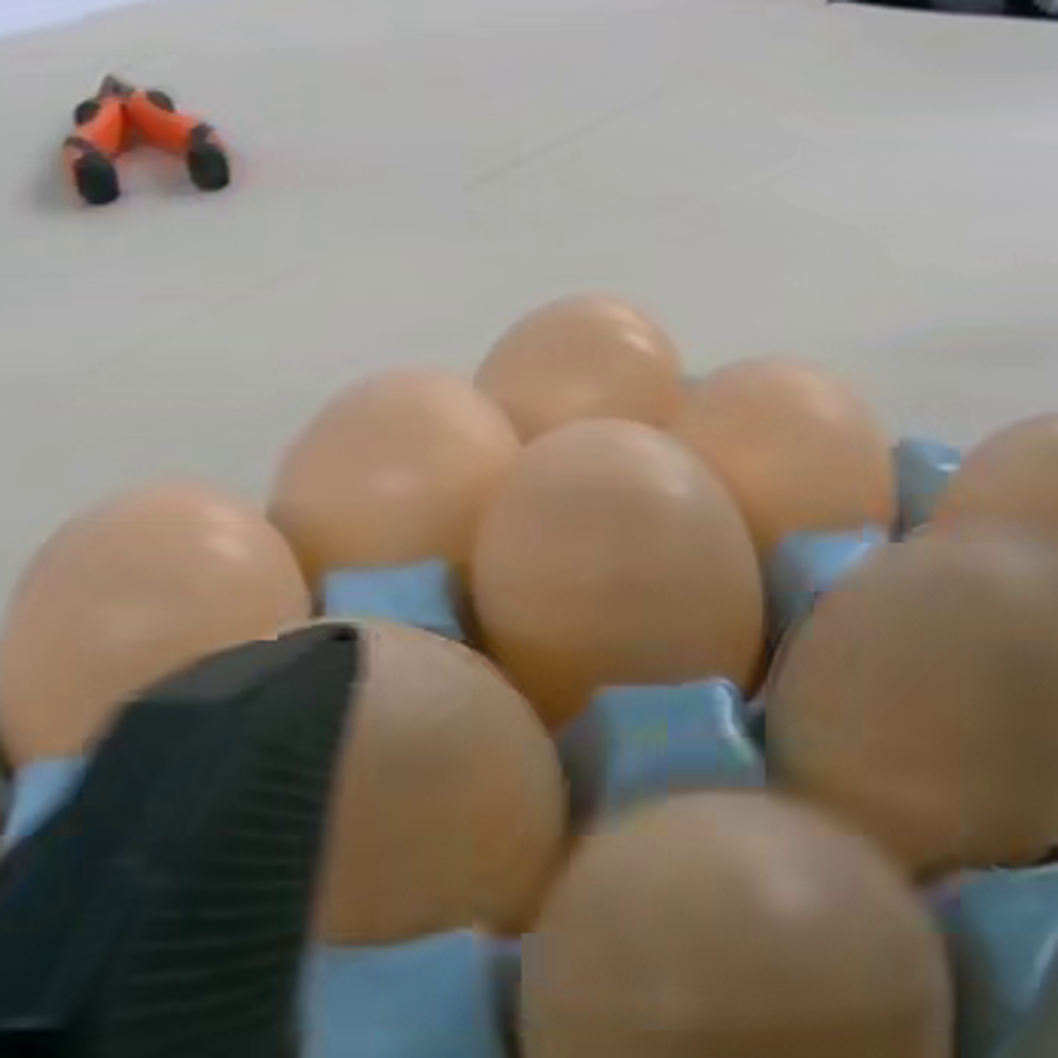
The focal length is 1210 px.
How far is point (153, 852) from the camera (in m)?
0.066
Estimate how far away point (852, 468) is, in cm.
18.4
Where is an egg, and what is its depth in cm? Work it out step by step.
Location: (730, 1004)
Edges: (513, 1007), (955, 1007)
Span in the image = 955 - 513 = 442 px
Actual span: about 4.0 cm
Depth = focal length * actual span / span in the image = 1210 * 4.0 / 442 = 11.0 cm
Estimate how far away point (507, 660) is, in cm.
15.6
